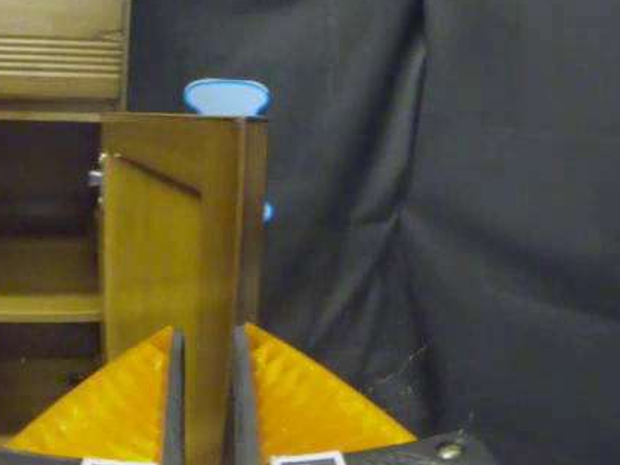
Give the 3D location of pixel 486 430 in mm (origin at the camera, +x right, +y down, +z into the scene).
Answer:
(371, 461, 847)

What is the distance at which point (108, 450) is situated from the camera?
0.084 m

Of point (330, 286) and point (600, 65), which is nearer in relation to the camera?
point (600, 65)

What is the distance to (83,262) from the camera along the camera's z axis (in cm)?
54.7

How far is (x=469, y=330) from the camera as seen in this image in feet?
2.946

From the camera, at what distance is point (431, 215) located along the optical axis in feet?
3.249

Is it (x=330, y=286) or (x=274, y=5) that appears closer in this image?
(x=274, y=5)

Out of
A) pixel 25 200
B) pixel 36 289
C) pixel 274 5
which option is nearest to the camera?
pixel 36 289

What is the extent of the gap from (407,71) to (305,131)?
30.1 cm

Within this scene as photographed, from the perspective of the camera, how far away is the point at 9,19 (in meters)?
0.281

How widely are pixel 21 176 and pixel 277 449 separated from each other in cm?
68.2

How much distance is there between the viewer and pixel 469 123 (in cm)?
90.6

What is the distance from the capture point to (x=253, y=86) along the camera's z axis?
2.610 feet

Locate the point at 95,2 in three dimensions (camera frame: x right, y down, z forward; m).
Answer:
(-0.170, -0.209, 0.314)

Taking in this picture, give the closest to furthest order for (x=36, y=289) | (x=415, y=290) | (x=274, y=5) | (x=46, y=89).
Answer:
1. (x=46, y=89)
2. (x=36, y=289)
3. (x=274, y=5)
4. (x=415, y=290)

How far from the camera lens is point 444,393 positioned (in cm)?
93.2

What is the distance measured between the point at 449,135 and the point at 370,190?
0.211m

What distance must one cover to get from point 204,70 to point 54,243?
429 millimetres

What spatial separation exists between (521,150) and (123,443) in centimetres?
87.3

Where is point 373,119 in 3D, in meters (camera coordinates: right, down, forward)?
(0.139, -0.260, 0.966)

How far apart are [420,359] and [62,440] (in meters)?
1.009

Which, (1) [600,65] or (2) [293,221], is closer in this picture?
(1) [600,65]

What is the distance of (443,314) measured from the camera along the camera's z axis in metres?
0.949
